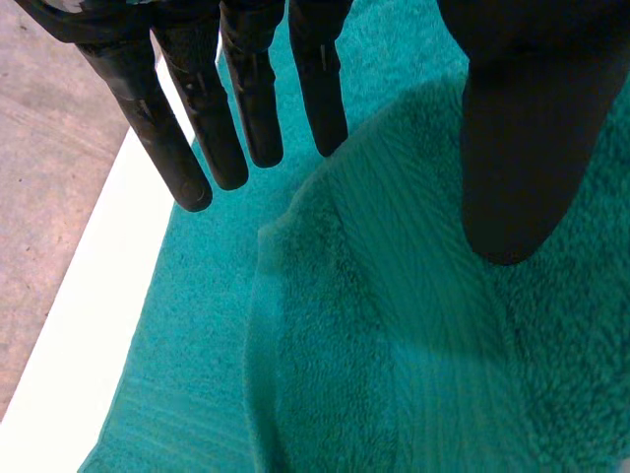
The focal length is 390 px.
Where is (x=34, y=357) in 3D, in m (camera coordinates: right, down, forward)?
(-0.343, 0.143, 0.468)

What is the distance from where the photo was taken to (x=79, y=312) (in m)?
0.419

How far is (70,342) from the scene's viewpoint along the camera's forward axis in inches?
15.93

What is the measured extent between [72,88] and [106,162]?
10.3 cm

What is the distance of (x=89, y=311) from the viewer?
401mm

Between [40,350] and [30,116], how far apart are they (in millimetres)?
291

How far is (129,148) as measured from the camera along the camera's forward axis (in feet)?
1.707

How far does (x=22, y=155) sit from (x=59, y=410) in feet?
1.041

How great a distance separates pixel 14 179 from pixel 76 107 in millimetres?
124

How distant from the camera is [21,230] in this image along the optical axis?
1.571 ft

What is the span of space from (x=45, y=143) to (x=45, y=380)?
29.5cm

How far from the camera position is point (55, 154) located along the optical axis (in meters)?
0.503

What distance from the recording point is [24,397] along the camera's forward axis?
17.26 inches

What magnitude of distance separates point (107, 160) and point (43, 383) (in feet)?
0.983

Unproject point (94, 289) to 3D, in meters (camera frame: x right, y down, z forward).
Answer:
(-0.238, 0.053, 0.414)

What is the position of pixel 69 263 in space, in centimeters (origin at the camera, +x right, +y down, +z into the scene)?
(-33.0, 3.2, 51.3)

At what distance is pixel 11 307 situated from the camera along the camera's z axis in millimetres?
473

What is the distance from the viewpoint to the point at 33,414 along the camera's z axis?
40.1cm
